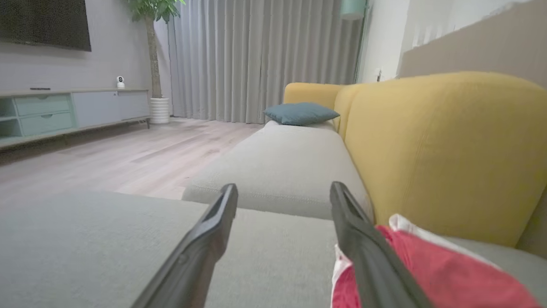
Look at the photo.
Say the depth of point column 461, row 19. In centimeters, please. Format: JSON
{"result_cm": 135.3}

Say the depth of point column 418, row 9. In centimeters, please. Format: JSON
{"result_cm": 151.2}

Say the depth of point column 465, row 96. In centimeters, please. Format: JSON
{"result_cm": 44.5}

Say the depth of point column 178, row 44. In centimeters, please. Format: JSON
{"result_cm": 387.7}

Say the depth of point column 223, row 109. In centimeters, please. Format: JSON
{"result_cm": 400.4}

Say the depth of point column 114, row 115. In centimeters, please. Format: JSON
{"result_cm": 253.2}

